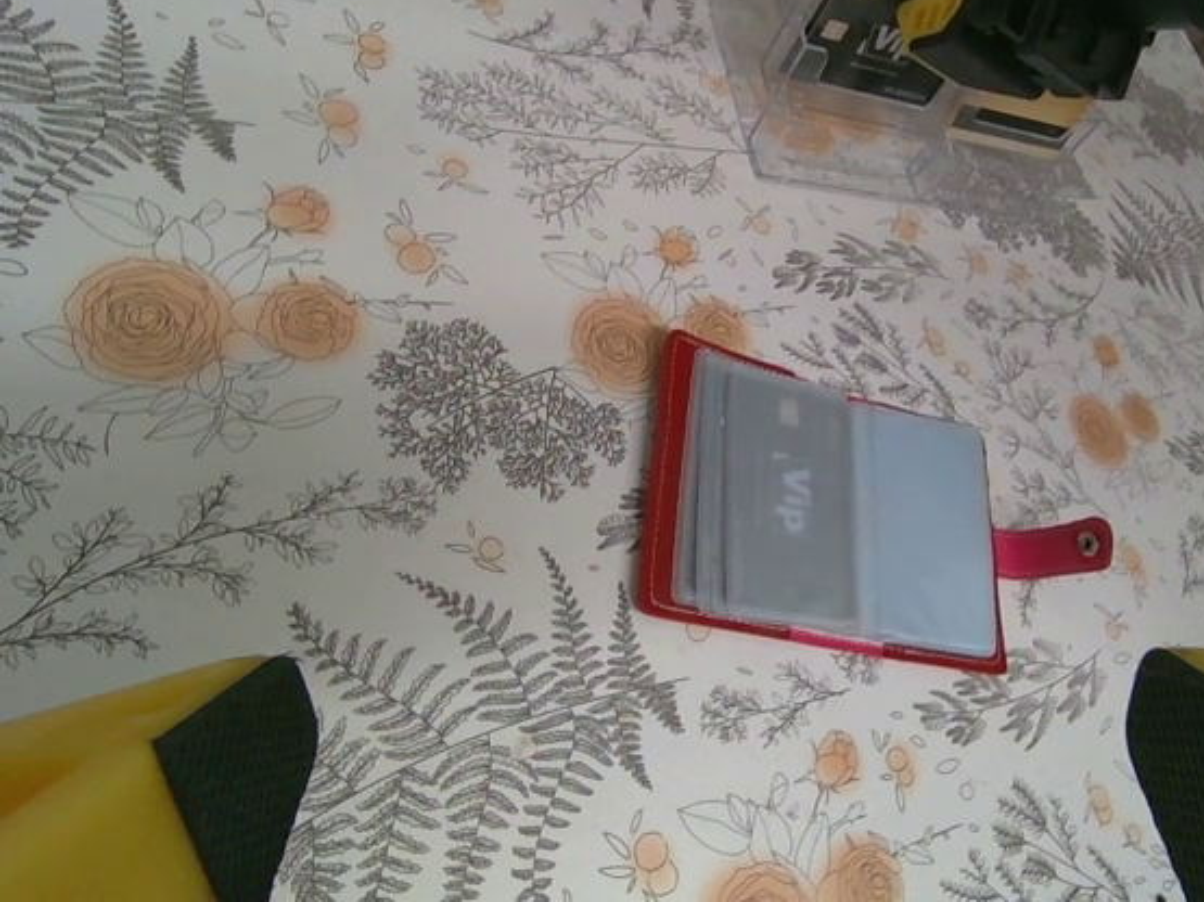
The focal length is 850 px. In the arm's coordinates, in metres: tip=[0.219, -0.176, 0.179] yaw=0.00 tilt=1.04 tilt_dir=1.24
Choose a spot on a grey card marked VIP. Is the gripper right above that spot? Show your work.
Grey card marked VIP: at (792, 480)
Spot straight below the gripper: (412, 782)
Gap right in the picture: about 0.119 m
Gap up in the picture: about 0.103 m
Picture right, in the arm's axes = (cos(yaw), sin(yaw)) = (cos(0.00), sin(0.00)) = (1.000, 0.000)
Picture up, in the arm's axes = (-sin(yaw), cos(yaw)) = (0.000, 1.000)
Move = gap right * picture right + gap up * picture up = 0.119 * (1.000, 0.000) + 0.103 * (0.000, 1.000) = (0.119, 0.103) m
Target = tip + move = (0.219, -0.176) + (0.119, 0.103) = (0.338, -0.073) m
Length of the move = sqrt(0.119^2 + 0.103^2) = 0.157 m
Lined up (within 0.02 m)? 0.157 >= 0.02, so no
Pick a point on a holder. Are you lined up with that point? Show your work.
Holder: at (836, 501)
Spot straight below the gripper: (412, 782)
Gap right in the picture: about 0.138 m
Gap up in the picture: about 0.097 m
Picture right, in the arm's axes = (cos(yaw), sin(yaw)) = (cos(0.00), sin(0.00)) = (1.000, 0.000)
Picture up, in the arm's axes = (-sin(yaw), cos(yaw)) = (0.000, 1.000)
Move = gap right * picture right + gap up * picture up = 0.138 * (1.000, 0.000) + 0.097 * (0.000, 1.000) = (0.138, 0.097) m
Target = tip + move = (0.219, -0.176) + (0.138, 0.097) = (0.357, -0.079) m
Length of the move = sqrt(0.138^2 + 0.097^2) = 0.169 m
Lined up (within 0.02 m)? 0.169 >= 0.02, so no
